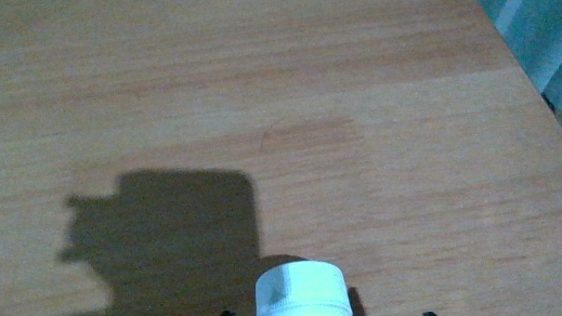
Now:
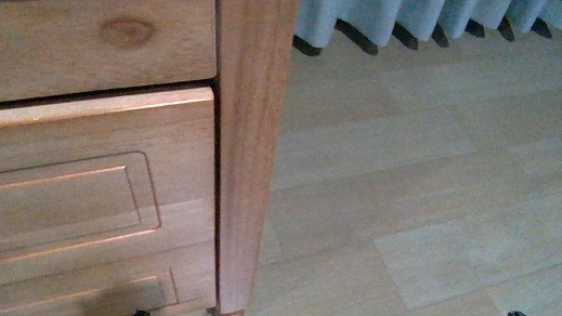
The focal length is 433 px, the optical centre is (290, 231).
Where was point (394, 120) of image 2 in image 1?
hidden
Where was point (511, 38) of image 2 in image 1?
out of view
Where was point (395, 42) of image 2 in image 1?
hidden
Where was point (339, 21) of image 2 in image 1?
hidden
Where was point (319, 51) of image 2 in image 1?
hidden
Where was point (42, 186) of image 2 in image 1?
out of view
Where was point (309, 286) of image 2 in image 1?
out of view
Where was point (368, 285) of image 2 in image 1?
out of view
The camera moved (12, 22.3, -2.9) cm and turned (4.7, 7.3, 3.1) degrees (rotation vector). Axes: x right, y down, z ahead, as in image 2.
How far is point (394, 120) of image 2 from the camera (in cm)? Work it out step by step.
In image 1: hidden, so can't triangulate
Estimated depth ≈ 81.8 cm
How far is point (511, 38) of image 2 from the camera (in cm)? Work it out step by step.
In image 1: out of view, so can't triangulate
Estimated depth ≈ 101.7 cm
